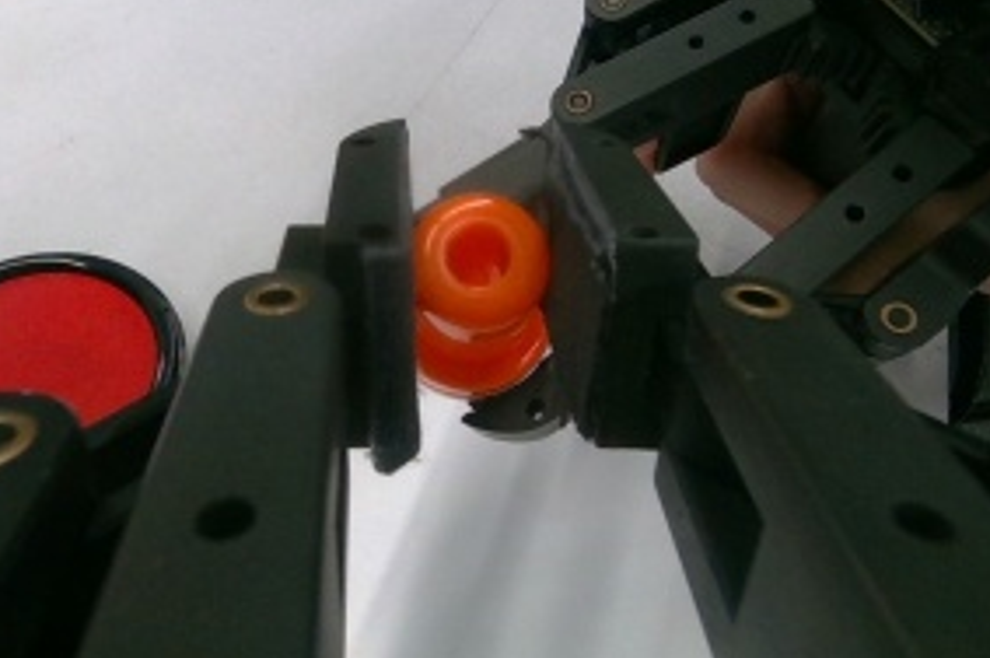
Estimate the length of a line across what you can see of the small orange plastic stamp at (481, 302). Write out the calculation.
True size ≈ 2.8 cm
Endpoints: (481, 194), (481, 397)
Apparent size = 397 - 194 = 203 px
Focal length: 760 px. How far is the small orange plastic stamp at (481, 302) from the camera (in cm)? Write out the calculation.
Depth = focal length * true size / apparent size = 760 * 2.8 / 203 = 10.5 cm
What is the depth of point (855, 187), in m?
0.120
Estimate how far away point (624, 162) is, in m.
0.096
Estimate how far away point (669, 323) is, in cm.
8.2
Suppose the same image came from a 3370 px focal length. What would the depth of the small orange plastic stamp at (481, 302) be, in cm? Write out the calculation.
Depth = focal length * true size / apparent size = 3370 * 2.8 / 203 = 46.5 cm
